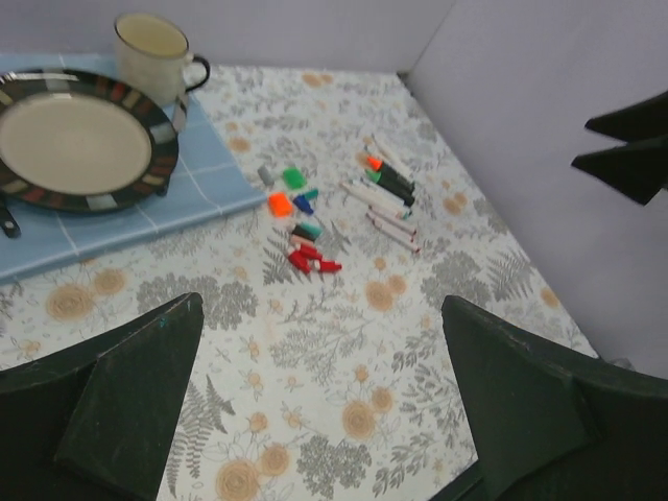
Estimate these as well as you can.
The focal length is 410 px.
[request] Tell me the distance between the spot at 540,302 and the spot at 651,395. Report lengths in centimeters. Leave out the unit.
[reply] 73.7
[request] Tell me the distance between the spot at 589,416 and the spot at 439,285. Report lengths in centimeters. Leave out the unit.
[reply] 57.7
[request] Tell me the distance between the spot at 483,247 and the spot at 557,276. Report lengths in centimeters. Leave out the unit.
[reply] 17.6
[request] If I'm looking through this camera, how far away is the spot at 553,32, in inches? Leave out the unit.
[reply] 27.8
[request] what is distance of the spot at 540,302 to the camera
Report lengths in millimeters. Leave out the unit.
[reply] 714
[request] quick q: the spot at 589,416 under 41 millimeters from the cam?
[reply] Nope.
